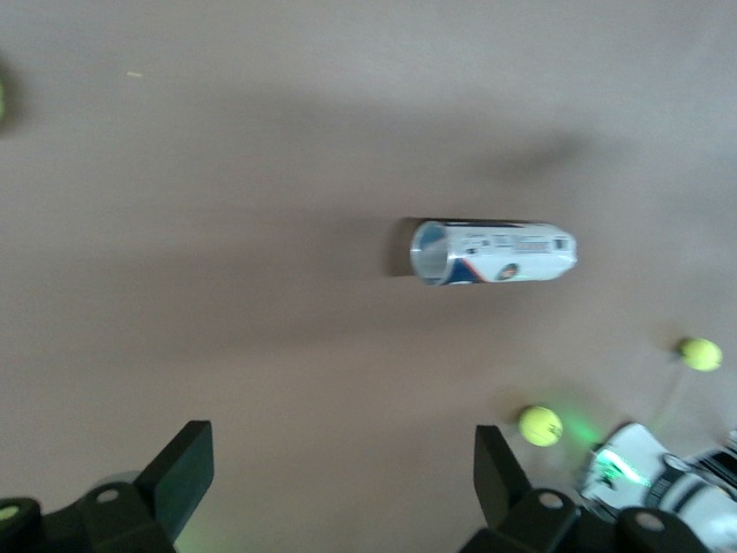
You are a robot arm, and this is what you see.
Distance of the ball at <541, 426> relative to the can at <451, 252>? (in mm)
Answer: 451 mm
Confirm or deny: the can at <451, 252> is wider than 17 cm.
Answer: no
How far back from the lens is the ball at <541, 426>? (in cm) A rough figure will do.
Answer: 77 cm
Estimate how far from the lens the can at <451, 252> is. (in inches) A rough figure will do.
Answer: 19 in
